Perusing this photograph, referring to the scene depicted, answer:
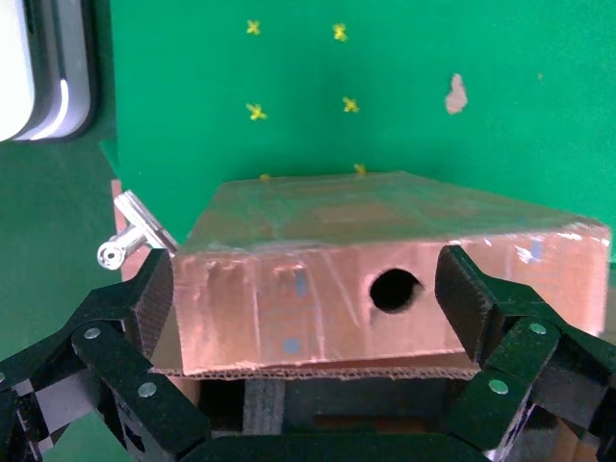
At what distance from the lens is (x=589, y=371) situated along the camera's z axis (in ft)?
0.325

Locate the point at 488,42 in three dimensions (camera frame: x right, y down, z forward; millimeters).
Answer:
(157, -164, 377)

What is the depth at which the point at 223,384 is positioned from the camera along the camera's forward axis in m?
0.431

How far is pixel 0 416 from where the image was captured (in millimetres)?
74

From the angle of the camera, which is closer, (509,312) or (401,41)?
(509,312)

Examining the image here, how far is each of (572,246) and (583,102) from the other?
285mm

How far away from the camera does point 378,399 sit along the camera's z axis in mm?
458

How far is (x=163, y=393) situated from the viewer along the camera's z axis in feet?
0.263

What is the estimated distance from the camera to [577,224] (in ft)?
0.594

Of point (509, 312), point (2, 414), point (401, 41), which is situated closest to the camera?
point (2, 414)

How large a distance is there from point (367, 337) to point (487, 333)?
65mm

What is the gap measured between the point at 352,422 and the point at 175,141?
1.133 feet

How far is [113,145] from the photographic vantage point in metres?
0.384

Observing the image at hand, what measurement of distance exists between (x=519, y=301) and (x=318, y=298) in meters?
0.077

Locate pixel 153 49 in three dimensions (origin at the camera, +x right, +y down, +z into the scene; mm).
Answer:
(-136, -160, 361)

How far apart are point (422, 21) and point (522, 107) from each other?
11.9 cm

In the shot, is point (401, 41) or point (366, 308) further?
point (401, 41)

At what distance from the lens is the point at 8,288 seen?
41.0 cm

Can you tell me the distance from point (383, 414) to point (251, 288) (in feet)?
1.179

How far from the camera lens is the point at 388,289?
183 mm

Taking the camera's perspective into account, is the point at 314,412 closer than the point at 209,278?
No

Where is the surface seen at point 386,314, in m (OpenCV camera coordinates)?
(0.032, 0.034, 0.176)

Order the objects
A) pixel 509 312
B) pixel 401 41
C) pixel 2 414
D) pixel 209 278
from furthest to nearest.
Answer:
pixel 401 41
pixel 209 278
pixel 509 312
pixel 2 414
